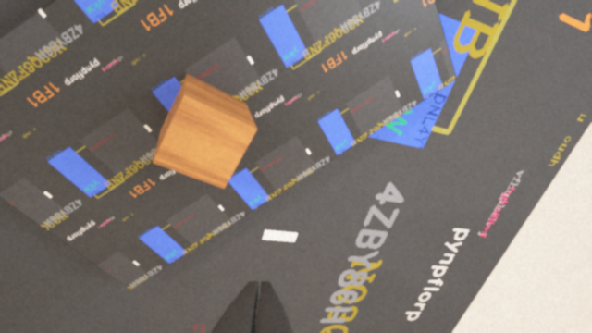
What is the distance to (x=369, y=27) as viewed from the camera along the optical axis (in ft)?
0.52

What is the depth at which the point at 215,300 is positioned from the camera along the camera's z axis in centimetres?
23.7

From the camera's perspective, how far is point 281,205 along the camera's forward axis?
215mm

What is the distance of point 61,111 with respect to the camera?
0.14m

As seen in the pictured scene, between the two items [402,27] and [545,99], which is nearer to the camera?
[402,27]

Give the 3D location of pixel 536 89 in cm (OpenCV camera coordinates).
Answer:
(16.1, -5.2, 22.5)

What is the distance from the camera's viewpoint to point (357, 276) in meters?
0.26

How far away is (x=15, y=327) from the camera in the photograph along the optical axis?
0.21 metres

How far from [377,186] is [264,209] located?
78 millimetres

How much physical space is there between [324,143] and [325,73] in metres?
0.04

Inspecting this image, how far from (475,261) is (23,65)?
332 mm

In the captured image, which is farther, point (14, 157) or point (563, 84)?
point (563, 84)

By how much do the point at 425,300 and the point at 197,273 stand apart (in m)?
0.20

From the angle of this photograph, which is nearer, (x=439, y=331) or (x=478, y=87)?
(x=478, y=87)

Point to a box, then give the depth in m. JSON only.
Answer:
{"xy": [130, 77], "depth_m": 0.141}

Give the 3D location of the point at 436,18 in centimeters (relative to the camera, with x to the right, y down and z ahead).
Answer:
(6.8, -7.2, 16.3)

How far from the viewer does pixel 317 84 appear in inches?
6.44

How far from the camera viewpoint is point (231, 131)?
12.7 centimetres

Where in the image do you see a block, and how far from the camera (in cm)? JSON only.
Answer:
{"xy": [204, 133], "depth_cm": 12.4}
